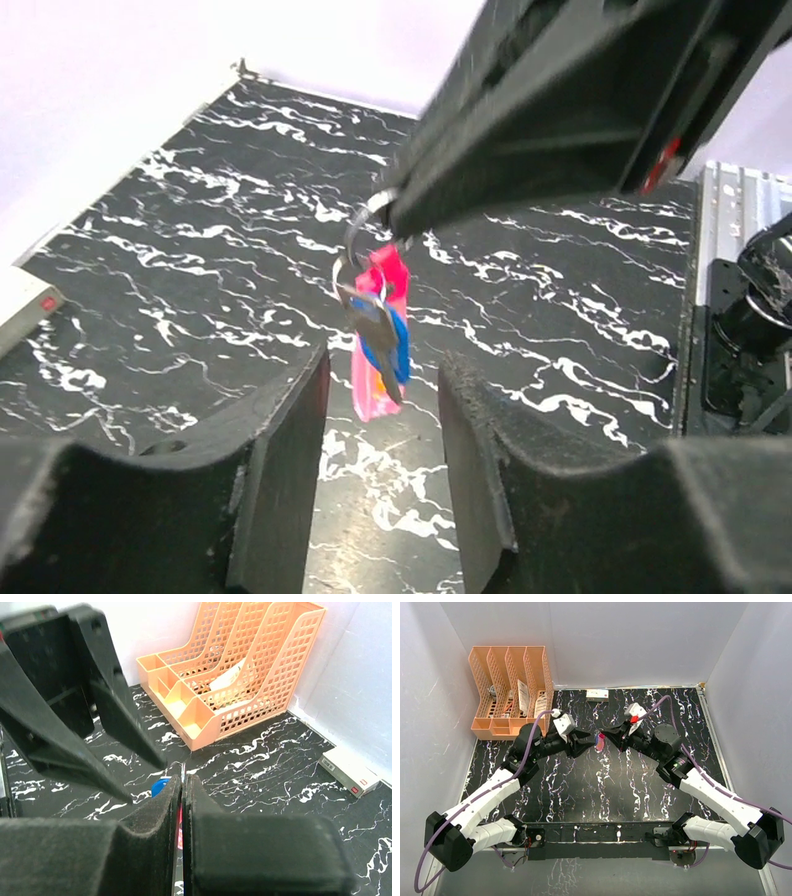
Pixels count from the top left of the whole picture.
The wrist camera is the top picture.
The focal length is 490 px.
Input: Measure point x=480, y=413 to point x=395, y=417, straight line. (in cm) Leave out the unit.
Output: 35.4
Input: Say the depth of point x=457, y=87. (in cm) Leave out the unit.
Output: 13.6
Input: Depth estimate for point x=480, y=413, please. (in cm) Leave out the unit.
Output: 9.3
